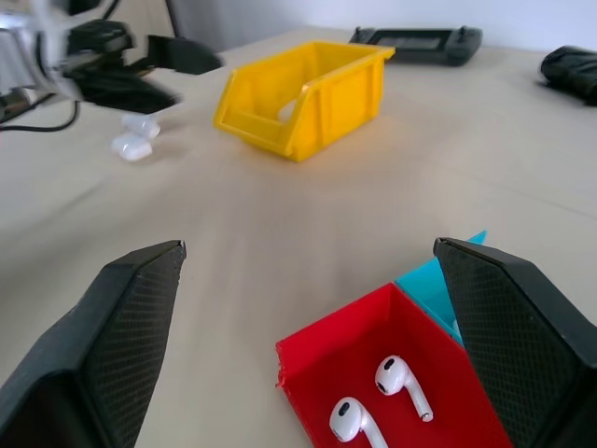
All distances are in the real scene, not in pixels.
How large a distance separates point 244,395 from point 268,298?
2.67 inches

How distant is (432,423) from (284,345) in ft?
0.263

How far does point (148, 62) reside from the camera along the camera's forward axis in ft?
1.103

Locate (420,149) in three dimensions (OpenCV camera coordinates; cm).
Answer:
(13.6, -7.9, 39.2)

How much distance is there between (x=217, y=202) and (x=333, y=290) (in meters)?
0.154

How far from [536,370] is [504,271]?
0.019m

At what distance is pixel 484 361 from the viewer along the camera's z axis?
77 mm

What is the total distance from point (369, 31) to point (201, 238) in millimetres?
575

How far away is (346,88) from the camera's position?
1.270 feet

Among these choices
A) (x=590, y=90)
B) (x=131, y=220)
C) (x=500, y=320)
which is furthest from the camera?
(x=590, y=90)

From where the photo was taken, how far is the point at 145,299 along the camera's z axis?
0.075 metres

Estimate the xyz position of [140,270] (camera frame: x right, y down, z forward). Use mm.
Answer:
(-31, 10, 74)

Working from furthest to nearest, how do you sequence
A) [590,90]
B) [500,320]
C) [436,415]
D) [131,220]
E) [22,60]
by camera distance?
[590,90] → [131,220] → [22,60] → [436,415] → [500,320]

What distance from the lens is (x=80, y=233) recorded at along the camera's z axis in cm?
32.8

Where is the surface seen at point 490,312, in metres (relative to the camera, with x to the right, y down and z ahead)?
(0.041, 0.018, 0.076)

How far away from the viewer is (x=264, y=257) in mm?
282

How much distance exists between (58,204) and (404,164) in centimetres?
35.3

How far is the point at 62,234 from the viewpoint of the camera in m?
0.329

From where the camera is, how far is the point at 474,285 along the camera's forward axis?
0.271 ft

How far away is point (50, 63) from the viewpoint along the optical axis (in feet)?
0.895

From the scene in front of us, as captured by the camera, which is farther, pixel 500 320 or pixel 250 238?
pixel 250 238

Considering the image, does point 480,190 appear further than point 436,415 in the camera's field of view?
Yes
